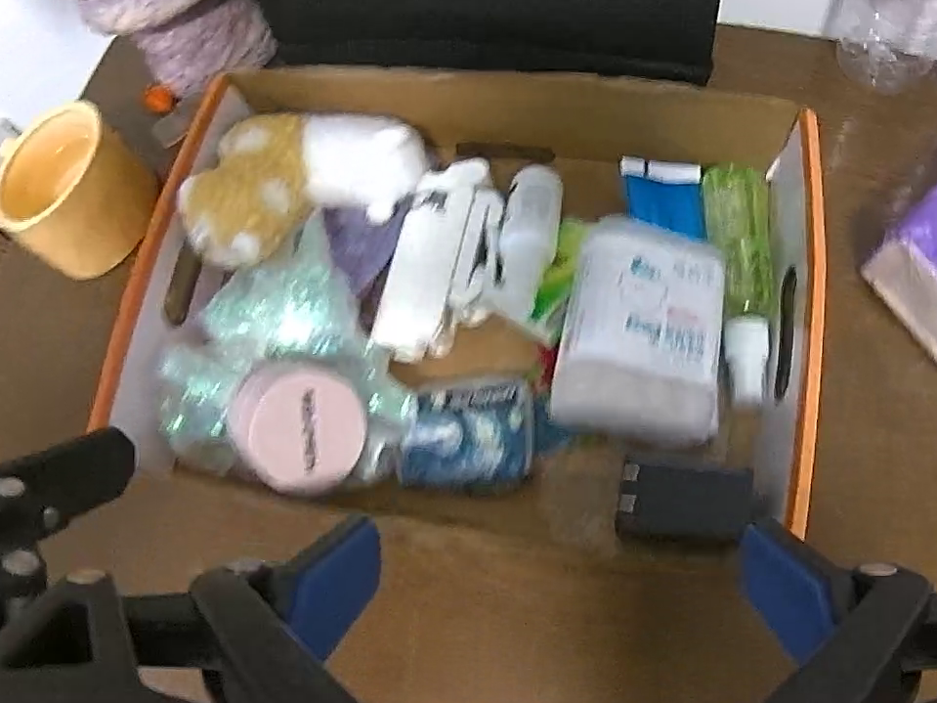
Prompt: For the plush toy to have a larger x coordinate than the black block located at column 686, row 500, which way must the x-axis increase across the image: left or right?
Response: left

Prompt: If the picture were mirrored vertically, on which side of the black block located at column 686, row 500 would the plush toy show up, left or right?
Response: left

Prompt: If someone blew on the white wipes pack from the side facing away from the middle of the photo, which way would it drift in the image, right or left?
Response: left

